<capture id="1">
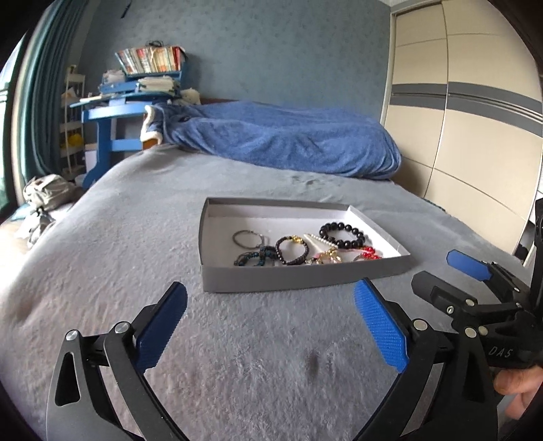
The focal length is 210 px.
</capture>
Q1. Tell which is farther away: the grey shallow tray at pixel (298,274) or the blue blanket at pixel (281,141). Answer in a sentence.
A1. The blue blanket lies farther out.

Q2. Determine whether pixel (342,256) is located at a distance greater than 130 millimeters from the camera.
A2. yep

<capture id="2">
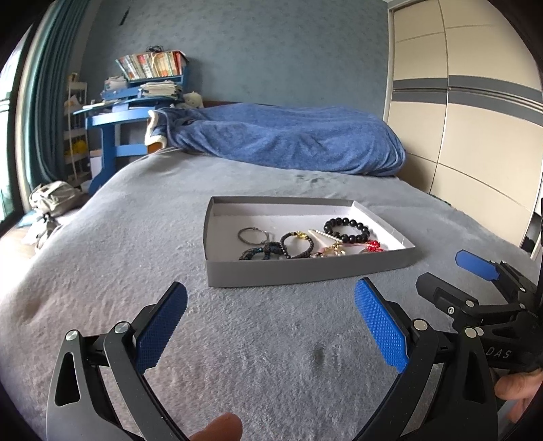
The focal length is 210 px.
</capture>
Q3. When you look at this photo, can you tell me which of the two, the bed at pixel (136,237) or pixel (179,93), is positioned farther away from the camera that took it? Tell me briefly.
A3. Probably pixel (179,93).

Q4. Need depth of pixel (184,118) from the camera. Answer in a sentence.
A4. The depth is 964 millimeters.

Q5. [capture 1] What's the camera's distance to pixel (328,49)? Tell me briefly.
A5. Close to 1361 millimeters.

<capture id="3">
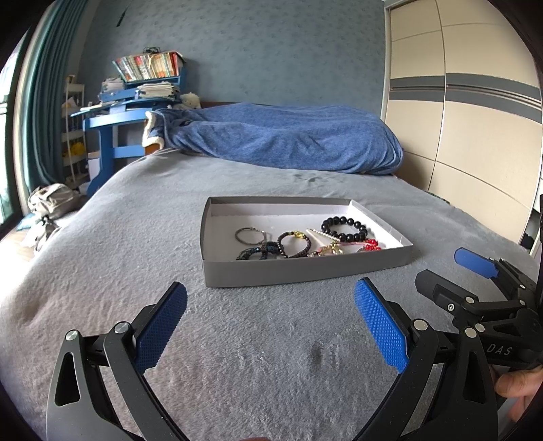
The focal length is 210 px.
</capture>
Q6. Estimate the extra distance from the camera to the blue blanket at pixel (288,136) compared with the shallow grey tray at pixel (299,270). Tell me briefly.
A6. About 736 millimeters further away.

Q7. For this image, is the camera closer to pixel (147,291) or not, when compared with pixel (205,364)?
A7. nope

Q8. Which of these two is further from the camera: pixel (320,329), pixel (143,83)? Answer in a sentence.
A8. That's pixel (143,83).

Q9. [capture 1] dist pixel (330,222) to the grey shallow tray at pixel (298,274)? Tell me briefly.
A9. About 218 millimeters, straight-line.

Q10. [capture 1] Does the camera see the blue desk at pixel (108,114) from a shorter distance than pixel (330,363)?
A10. nope

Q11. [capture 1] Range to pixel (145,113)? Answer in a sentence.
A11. It's roughly 767 millimeters from the lens.

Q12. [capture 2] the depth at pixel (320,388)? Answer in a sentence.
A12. I'd say 115 millimeters.

